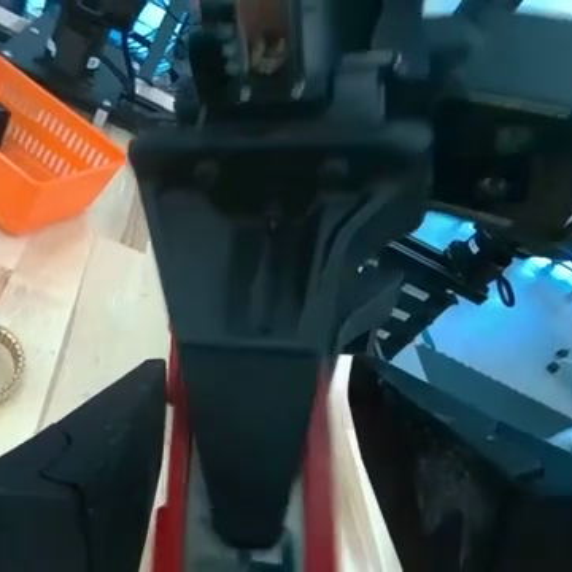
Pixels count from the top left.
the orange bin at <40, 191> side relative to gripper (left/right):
left
